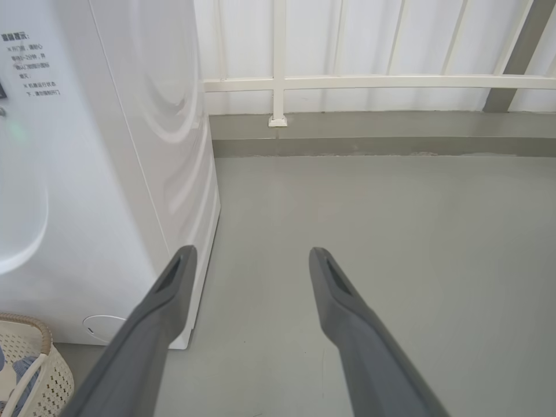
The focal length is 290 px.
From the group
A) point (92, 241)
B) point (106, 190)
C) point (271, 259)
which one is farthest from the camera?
point (271, 259)

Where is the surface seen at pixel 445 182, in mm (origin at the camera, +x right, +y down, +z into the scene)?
(486, -76, 874)

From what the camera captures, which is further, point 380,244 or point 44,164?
point 380,244

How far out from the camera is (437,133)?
0.977m

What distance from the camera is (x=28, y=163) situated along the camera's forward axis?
0.812ft

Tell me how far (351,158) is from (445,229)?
1.233 ft

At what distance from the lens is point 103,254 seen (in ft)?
1.005

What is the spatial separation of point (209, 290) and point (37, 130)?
0.435m

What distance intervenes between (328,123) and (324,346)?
30.80 inches

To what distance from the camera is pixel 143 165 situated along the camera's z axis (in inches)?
11.68

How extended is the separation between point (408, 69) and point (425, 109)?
0.222 meters

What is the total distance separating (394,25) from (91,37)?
946 mm

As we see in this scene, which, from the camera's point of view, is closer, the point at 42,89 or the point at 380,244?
the point at 42,89

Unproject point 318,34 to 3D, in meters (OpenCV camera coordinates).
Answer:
(0.126, -0.537, 0.880)

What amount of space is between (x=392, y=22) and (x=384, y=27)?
2.7cm

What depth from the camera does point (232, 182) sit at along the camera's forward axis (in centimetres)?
87.9

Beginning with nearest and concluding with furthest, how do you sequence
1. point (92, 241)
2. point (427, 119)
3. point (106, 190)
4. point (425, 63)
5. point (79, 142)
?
point (79, 142) → point (106, 190) → point (92, 241) → point (425, 63) → point (427, 119)

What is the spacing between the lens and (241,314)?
533 mm

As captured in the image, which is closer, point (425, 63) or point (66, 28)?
point (66, 28)

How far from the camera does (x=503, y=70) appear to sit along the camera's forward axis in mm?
989

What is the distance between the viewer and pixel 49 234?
0.284 meters

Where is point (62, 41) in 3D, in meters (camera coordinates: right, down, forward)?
(-0.149, -0.116, 0.175)

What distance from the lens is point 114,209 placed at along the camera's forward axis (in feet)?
0.874
